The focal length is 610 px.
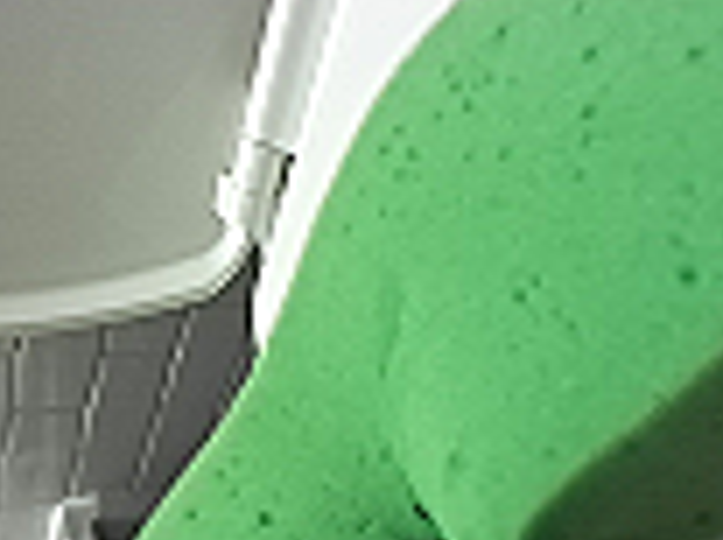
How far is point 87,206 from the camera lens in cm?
27.8

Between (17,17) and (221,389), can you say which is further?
(221,389)

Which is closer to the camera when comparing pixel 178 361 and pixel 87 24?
pixel 87 24

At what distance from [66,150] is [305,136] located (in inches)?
4.08

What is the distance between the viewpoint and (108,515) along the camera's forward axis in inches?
30.83

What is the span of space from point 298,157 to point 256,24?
57mm

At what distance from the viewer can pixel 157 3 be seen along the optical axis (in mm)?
253

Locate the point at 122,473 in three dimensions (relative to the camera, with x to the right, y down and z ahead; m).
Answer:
(-0.310, 0.265, 0.790)

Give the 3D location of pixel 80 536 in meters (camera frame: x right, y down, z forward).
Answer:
(-0.347, 0.330, 0.748)

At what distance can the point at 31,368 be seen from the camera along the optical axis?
0.645m

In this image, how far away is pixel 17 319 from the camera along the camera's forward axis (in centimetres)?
27.6

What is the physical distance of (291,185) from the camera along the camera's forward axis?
272mm

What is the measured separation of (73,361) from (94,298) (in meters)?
0.428

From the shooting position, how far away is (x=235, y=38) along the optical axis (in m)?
0.262

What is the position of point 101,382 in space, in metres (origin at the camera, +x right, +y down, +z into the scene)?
(-0.294, 0.128, 0.694)

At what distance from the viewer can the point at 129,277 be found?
292 millimetres

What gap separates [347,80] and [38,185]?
0.143 meters

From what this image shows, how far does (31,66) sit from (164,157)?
0.202 feet

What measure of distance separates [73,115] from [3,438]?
0.562 meters

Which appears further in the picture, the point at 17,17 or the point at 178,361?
the point at 178,361

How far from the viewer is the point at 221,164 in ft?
0.926
